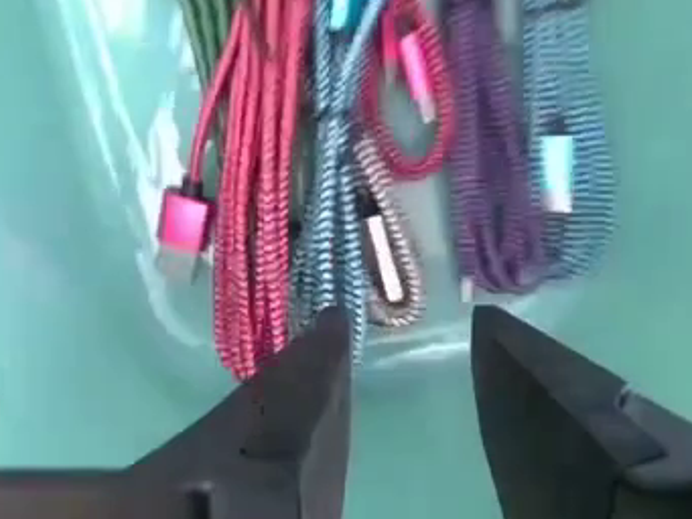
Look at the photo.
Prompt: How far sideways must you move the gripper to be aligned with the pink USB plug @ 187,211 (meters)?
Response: left by 0.058 m

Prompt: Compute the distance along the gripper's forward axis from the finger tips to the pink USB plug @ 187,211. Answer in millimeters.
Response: 80 mm

